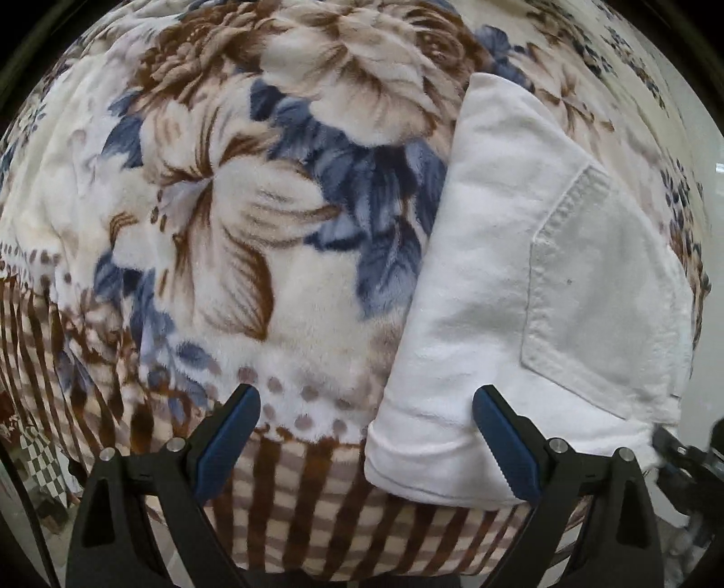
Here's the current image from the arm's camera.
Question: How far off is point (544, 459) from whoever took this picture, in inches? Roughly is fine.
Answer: 3in

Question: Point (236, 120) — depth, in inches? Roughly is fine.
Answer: 5in

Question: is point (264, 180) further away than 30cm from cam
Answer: no

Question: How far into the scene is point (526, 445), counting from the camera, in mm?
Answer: 77mm

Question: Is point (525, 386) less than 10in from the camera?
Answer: yes

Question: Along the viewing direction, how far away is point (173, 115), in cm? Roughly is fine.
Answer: 14cm

